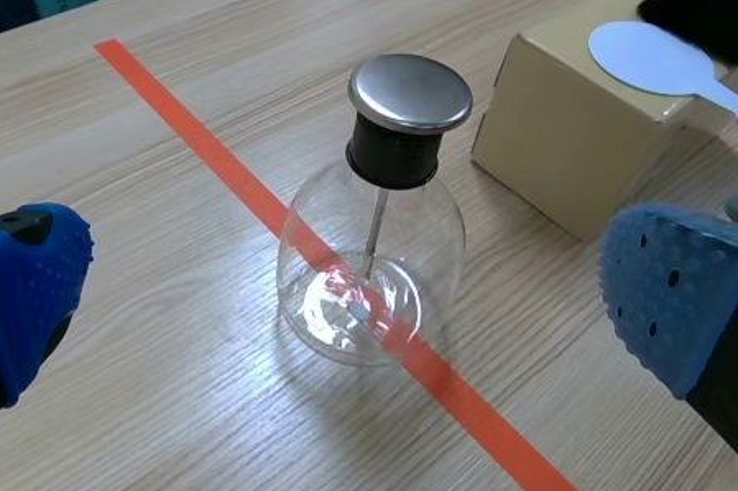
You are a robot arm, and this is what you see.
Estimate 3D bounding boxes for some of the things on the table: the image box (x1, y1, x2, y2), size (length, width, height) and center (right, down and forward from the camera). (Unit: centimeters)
clear glass bottle: [278, 54, 472, 366]; [8.3, 5.8, 15.3]; [0.1, -0.4, 30.5] cm

